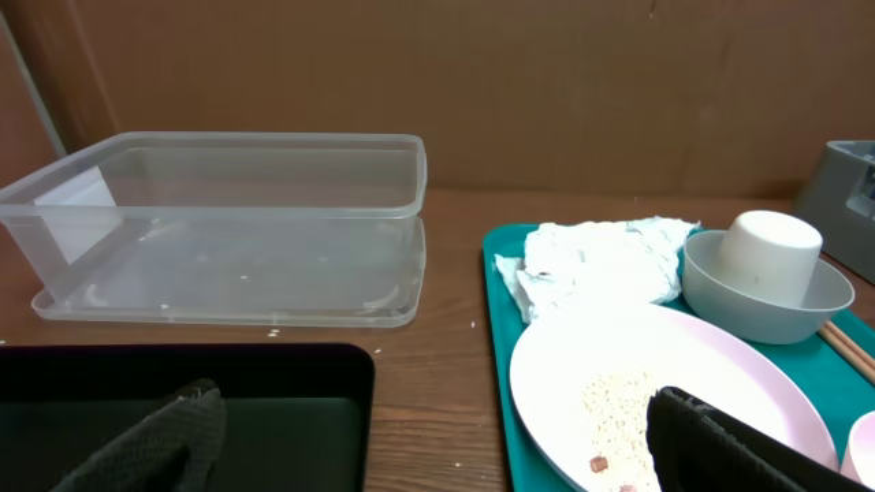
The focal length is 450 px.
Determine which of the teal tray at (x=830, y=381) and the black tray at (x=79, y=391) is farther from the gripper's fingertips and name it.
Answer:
the teal tray
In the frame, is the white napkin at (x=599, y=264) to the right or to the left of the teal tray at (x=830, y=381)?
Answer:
left
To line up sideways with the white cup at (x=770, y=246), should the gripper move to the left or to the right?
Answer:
right
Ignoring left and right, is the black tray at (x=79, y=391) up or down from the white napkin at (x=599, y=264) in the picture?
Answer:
down
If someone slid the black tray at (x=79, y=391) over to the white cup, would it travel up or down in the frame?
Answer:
up
